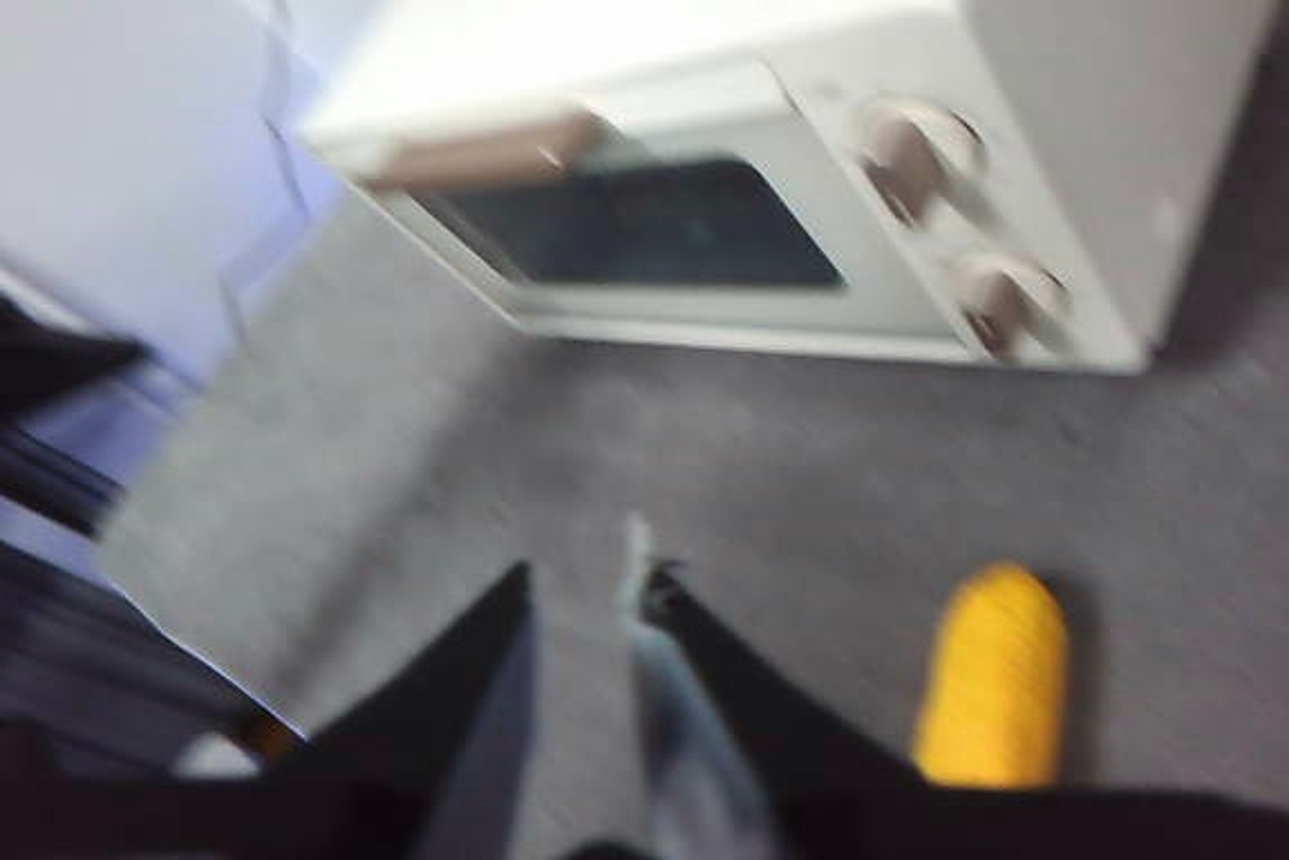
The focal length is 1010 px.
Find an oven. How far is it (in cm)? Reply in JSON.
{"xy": [797, 124], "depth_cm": 31.4}
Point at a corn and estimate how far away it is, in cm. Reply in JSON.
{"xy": [994, 672], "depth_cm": 32.4}
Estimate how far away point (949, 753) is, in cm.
31.8
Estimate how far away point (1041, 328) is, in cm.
35.3
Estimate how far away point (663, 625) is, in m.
0.113
